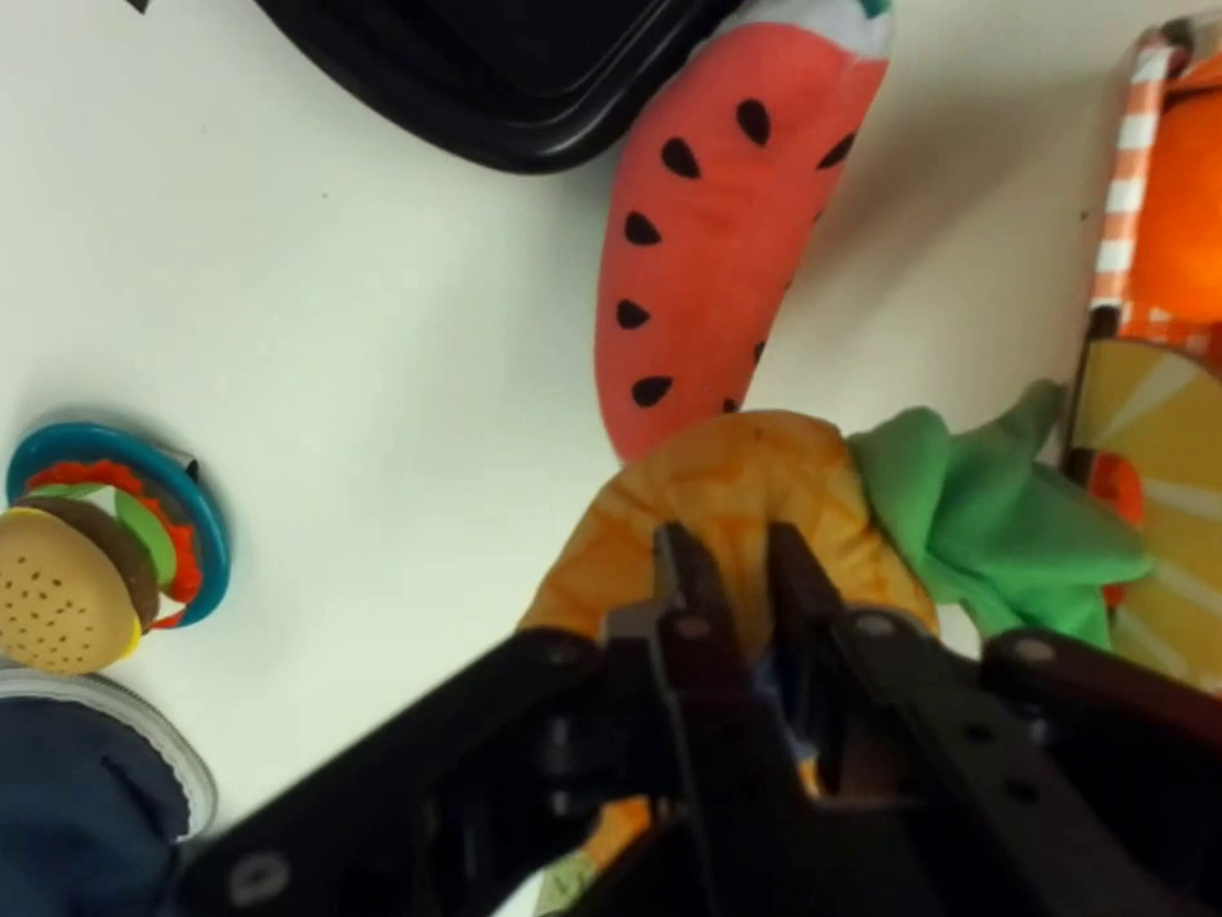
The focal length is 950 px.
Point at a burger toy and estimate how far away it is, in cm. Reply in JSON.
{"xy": [97, 565], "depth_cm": 33.7}
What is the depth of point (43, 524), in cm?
33.5
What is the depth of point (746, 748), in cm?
9.5
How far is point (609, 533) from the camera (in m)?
0.16
